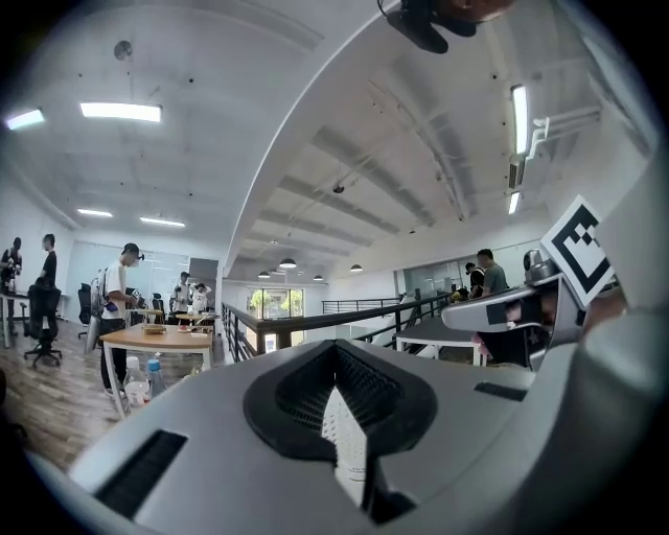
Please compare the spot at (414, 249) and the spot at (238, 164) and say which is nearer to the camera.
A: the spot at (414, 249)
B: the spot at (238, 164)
B
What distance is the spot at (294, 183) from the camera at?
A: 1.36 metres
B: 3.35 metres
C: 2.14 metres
B
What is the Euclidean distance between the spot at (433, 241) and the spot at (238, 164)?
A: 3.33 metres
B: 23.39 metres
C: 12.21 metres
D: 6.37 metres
D
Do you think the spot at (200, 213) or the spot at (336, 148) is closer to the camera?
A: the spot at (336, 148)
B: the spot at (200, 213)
A
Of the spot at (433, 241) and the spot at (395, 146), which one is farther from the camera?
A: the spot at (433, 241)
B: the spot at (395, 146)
A
